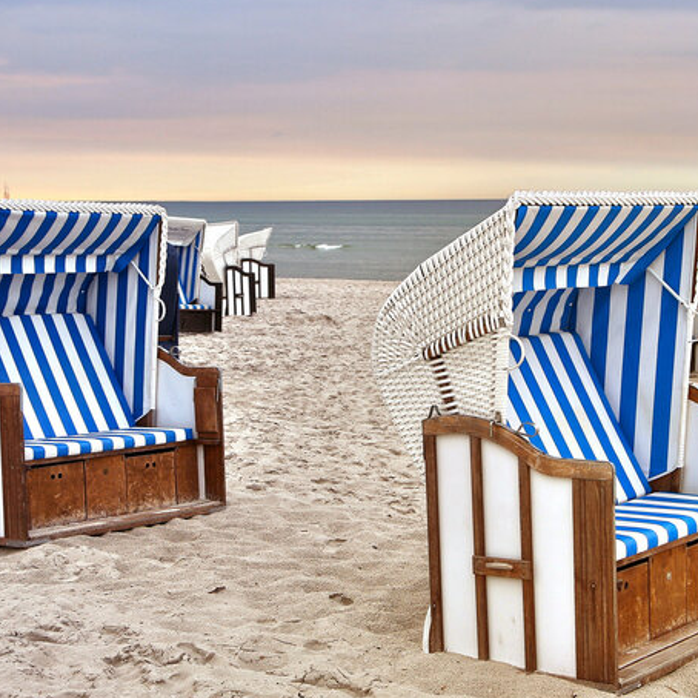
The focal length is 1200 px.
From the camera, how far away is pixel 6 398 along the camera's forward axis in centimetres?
554

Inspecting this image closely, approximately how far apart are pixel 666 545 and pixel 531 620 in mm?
608

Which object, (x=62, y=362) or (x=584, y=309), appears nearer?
(x=584, y=309)

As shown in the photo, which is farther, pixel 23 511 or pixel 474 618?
pixel 23 511

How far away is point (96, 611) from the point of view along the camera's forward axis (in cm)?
464

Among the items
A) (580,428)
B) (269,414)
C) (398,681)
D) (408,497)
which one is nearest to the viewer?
(398,681)

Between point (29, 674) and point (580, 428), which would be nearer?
point (29, 674)

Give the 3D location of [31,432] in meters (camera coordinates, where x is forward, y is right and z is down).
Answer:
(6.26, -1.65, 0.44)

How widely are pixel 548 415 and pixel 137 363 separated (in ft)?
8.73

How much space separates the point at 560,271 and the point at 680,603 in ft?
4.20

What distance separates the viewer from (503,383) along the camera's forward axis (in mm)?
4060

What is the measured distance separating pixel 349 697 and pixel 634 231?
2.01m

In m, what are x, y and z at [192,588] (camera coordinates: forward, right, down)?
(4.98, -0.65, 0.99)

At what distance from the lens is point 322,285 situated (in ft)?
86.2

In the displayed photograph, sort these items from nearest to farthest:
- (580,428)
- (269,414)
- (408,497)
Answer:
(580,428), (408,497), (269,414)

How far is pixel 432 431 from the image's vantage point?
4094 mm

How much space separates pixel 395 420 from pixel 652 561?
3.61 feet

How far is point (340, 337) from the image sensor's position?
586 inches

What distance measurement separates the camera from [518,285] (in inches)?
170

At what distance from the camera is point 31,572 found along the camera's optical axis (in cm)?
520

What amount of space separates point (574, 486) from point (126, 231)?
3.43 m

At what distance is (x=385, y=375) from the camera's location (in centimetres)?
466

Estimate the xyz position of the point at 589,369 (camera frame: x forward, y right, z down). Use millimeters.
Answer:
(5163, 1032, 89)
